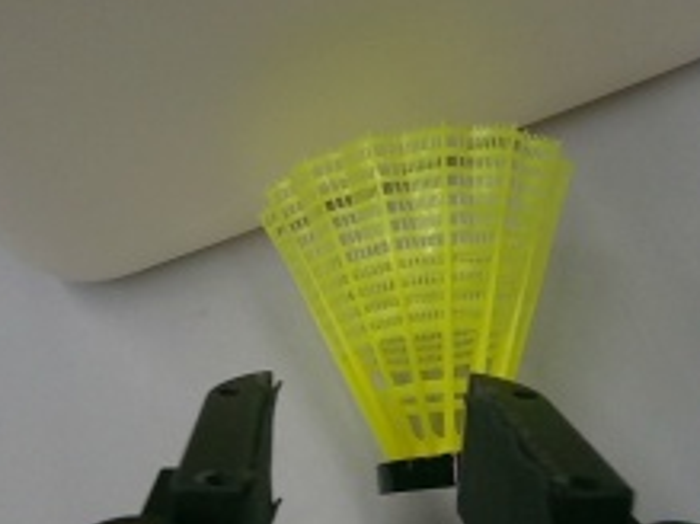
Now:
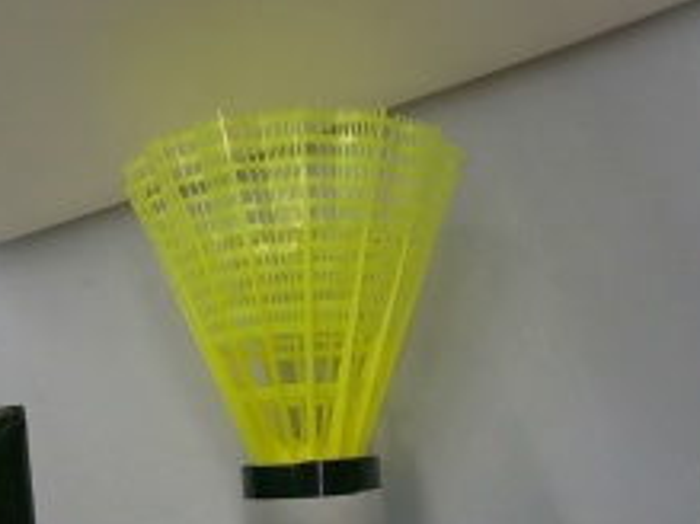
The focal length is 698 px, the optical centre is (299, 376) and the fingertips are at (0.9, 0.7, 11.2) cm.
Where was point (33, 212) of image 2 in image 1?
[159, 245]
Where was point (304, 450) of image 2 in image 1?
[441, 442]
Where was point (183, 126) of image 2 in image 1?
[330, 147]
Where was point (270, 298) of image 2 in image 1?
[412, 300]
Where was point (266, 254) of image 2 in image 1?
[410, 258]
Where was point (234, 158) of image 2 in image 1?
[380, 172]
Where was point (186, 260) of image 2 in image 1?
[328, 270]
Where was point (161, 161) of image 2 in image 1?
[308, 180]
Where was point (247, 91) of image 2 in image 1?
[374, 122]
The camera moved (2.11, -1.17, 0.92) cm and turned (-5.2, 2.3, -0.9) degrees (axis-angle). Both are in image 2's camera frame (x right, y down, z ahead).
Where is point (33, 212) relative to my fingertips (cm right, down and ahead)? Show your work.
Same point in image 1: (159, 245)
Lens distortion: small
With the camera's turn undone = (159, 245) rotated by (5.2, -2.3, 0.9) degrees = (129, 174)
Shift in x = 129 - 33 = 96 px
Pixels from centre = 129 - 299 = -170 px
Depth = (focal length · move right - pixels from centre · move ahead) / shift = (698 · 2.11 - (-170) · 0.92) / 96 = (1472.78 - (-156.4)) / 96 = 1629.18 / 96 = 17.0 cm
Right of the camera = (x - centre x) · depth / focal length = (33 - 299) · 17.0 / 698 = -6.5 cm
Down from the camera = (y - centre y) · depth / focal length = (212 - 376) · 17.0 / 698 = -4.0 cm
Offset = (right, down, depth) - fingertips = (-6.5, -4.0, 17.0) - (0.9, 0.7, 11.2) = (-7.4, -4.7, 5.8) cm
Between the fingers? no
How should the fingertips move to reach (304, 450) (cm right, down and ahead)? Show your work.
Same point in image 1: (441, 442)
Lens distortion: small
With the camera's turn undone = (441, 442) rotated by (5.2, -2.3, 0.9) degrees = (411, 380)
Shift in x = 411 - 304 = 107 px
Pixels from centre = 411 - 299 = 112 px
Depth = (focal length · move right - pixels from centre · move ahead) / shift = (698 · 2.11 - 112 · 0.92) / 107 = (1472.78 - 103.04) / 107 = 1369.74 / 107 = 12.8 cm
Right of the camera = (x - centre x) · depth / focal length = (304 - 299) · 12.8 / 698 = 0.1 cm
Down from the camera = (y - centre y) · depth / focal length = (450 - 376) · 12.8 / 698 = 1.4 cm
Offset = (right, down, depth) - fingertips = (0.1, 1.4, 12.8) - (0.9, 0.7, 11.2) = (-0.8, 0.7, 1.6) cm
Between the fingers? maybe
